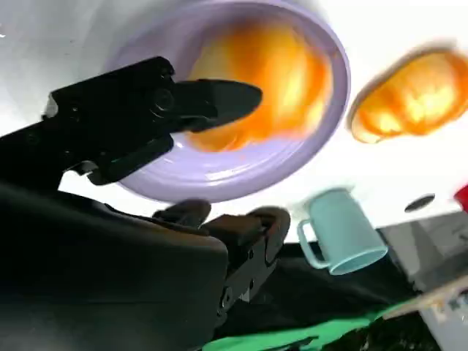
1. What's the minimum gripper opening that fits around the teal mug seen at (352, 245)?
9.3 centimetres
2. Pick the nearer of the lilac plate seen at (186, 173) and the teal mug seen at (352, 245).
The nearer one is the lilac plate.
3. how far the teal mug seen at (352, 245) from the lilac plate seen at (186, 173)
21.8 centimetres
